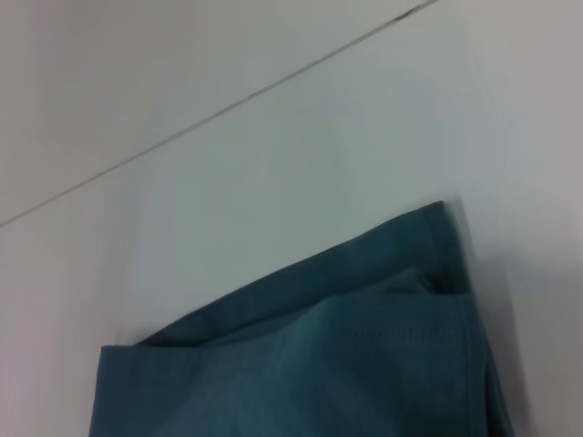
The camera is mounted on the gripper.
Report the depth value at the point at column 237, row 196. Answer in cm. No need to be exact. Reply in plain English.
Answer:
It's 36cm away.
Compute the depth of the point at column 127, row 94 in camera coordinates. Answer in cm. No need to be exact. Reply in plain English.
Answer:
Roughly 48cm from the viewpoint.
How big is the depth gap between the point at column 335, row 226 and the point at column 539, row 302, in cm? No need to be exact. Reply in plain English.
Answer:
That's about 7cm.
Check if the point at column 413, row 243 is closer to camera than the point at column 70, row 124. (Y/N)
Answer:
Y
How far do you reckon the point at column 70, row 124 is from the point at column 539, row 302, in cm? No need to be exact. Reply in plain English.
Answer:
Approximately 45cm.
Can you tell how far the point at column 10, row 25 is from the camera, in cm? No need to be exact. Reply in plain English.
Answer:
That's 70cm.
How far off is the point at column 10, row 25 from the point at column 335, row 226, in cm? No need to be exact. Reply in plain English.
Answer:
roughly 61cm
